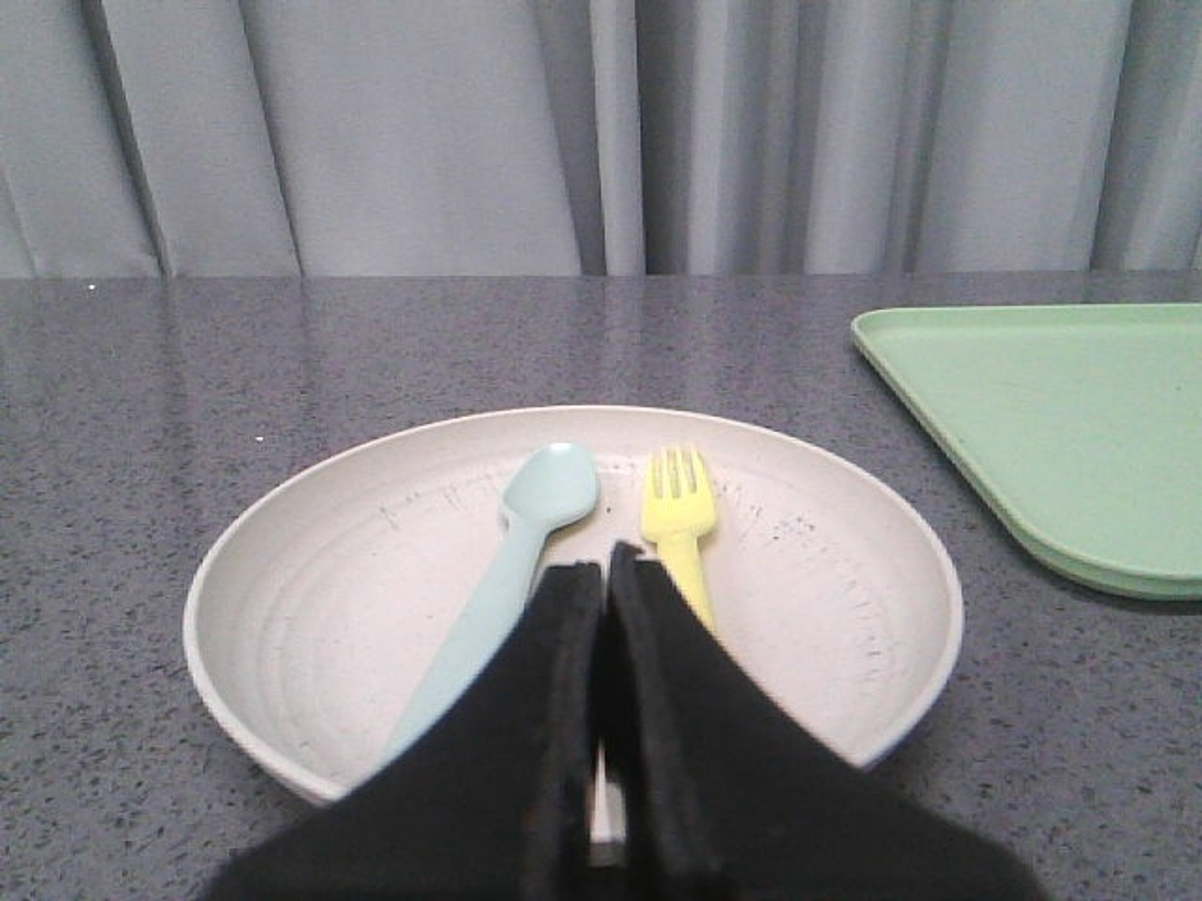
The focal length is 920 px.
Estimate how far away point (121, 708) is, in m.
0.237
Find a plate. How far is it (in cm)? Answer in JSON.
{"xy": [303, 622], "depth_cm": 26.0}
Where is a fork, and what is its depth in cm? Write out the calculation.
Position in the image: (677, 528)
Edges: (641, 534), (705, 537)
Size in pixels = √((705 − 641)² + (537 − 534)²) = 64 px
Physical size ≈ 2.2 cm
Distance = focal length × physical size ÷ size in pixels = 920 × 2.2 ÷ 64 = 31.6 cm
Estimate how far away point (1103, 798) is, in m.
0.204
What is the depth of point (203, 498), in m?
0.343
